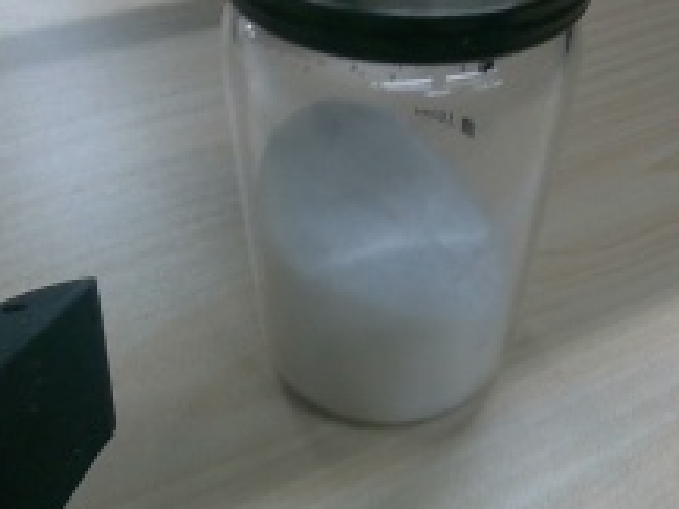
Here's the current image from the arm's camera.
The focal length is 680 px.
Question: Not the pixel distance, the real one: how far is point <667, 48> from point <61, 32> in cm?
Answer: around 27.6 cm

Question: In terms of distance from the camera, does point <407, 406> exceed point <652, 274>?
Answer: no

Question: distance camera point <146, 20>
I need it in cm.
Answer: around 32.2 cm

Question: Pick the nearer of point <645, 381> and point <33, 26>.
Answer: point <645, 381>

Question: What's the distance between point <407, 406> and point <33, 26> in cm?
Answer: around 25.5 cm

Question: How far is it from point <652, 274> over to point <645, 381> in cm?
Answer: around 4.2 cm

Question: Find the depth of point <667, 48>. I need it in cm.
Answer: around 30.5 cm

